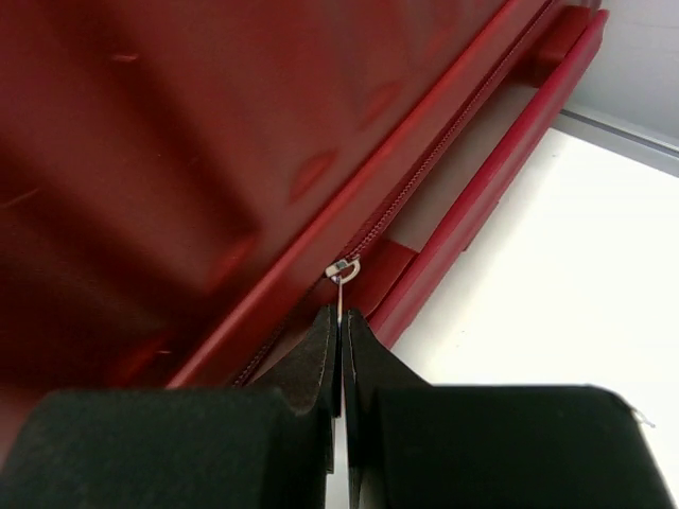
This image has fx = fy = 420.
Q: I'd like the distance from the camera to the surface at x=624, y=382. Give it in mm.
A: 211 mm.
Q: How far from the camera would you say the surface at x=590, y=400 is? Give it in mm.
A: 34 mm.
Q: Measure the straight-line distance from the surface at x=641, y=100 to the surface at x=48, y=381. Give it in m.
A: 0.385 m.
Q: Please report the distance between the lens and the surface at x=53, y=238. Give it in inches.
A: 3.1 in.
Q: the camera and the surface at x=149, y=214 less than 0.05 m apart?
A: No.
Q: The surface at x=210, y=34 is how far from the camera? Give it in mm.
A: 81 mm.
